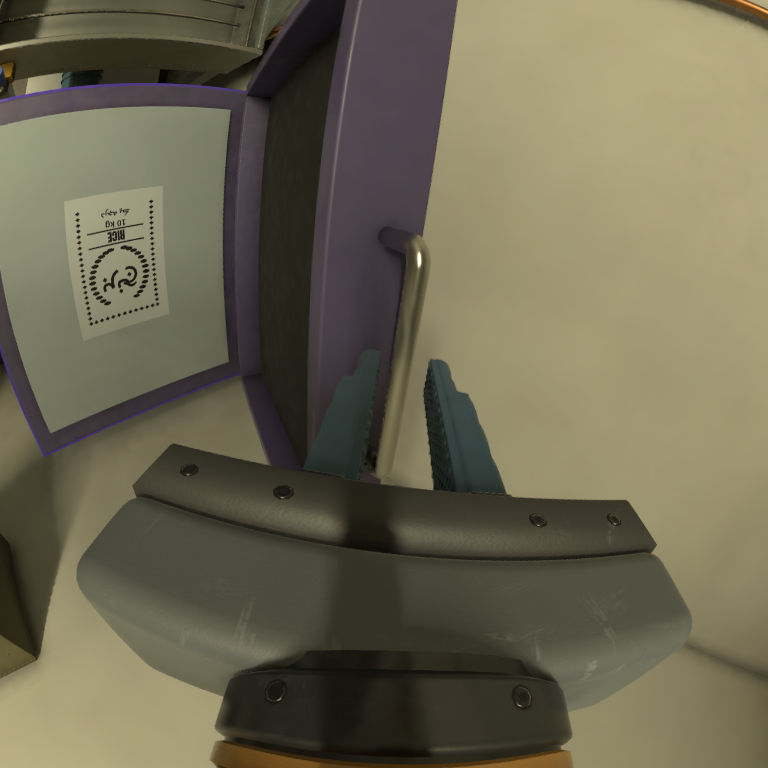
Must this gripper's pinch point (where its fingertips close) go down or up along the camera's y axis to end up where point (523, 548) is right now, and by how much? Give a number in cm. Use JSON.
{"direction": "down", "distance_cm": 4.1}

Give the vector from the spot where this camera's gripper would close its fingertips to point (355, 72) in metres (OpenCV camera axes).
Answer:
(-0.028, -0.174, -0.066)

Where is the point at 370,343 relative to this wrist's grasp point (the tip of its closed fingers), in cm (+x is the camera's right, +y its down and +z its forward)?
(-2.1, -2.3, 4.5)

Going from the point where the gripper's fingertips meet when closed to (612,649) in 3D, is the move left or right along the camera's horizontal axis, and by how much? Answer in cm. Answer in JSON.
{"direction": "right", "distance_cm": 2.9}

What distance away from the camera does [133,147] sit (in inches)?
15.81

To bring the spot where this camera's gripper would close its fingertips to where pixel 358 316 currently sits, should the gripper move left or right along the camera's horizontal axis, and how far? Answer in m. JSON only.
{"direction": "left", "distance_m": 0.029}

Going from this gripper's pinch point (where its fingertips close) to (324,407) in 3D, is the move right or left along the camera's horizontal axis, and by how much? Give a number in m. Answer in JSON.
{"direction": "left", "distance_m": 0.057}

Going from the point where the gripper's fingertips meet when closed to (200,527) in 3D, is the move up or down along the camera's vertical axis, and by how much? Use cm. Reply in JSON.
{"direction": "down", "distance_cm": 3.4}

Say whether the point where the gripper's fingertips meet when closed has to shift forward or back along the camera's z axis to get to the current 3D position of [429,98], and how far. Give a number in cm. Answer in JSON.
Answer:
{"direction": "back", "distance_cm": 3.8}

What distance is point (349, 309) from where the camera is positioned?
22.9 centimetres

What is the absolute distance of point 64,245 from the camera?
1.264 ft

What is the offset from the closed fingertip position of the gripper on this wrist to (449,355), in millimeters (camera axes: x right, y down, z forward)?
(89, -37, 314)

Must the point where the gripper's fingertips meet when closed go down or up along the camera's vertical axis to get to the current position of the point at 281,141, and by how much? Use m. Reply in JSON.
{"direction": "up", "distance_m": 0.380}

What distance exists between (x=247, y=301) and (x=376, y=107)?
62.4 cm

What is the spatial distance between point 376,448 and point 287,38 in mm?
483

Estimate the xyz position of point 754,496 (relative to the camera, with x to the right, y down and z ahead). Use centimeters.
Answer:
(50.7, 15.4, 25.5)

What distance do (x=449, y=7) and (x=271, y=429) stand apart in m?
0.678

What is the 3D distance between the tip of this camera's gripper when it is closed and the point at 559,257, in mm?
299

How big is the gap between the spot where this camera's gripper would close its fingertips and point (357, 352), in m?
0.055

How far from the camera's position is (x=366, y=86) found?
0.493ft
